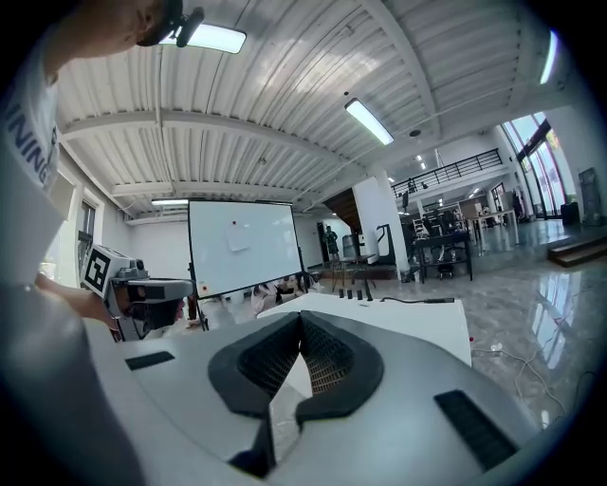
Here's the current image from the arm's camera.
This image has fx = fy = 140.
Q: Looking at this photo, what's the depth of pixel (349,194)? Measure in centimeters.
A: 460.6 cm.
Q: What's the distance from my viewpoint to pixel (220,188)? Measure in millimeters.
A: 3011 mm.
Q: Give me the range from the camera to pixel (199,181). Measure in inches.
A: 103.1 in.
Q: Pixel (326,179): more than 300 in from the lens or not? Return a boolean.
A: False
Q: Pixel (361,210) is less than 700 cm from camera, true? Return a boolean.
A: True
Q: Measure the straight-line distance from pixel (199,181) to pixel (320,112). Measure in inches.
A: 106.8 in.
